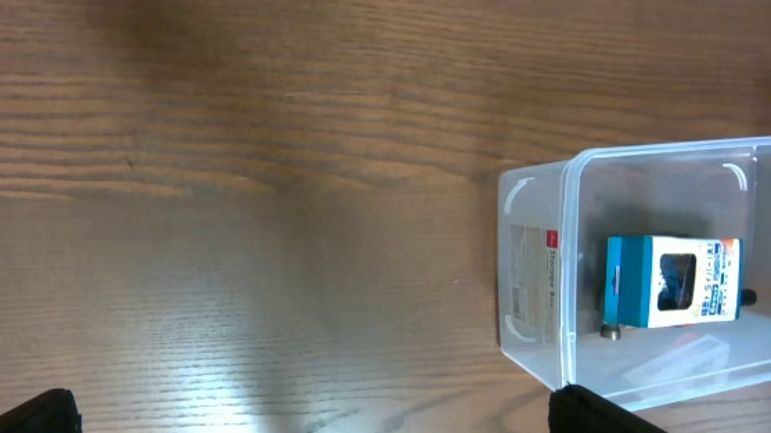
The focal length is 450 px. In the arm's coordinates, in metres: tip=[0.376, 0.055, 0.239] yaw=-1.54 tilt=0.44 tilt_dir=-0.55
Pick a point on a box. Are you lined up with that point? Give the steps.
Box: at (669, 281)
Spot straight below the gripper: (248, 263)
Error right in the picture ≈ 0.343 m
Error up in the picture ≈ -0.018 m
Picture right, in the arm's axes = (cos(yaw), sin(yaw)) = (cos(-1.54), sin(-1.54)) = (0.031, -1.000)
Picture up, in the arm's axes = (-sin(yaw), cos(yaw)) = (1.000, 0.031)
Move = error right × picture right + error up × picture up = 0.343 × (0.031, -1.000) + (-0.018) × (1.000, 0.031) = (-0.007, -0.344) m
Target = tip + move = (0.376, 0.055) + (-0.007, -0.344) = (0.369, -0.289) m
Length of the move = √((-0.007)² + (-0.344)²) = 0.344 m
Lined up (within 0.02 m)? 0.344 ≥ 0.02, so no
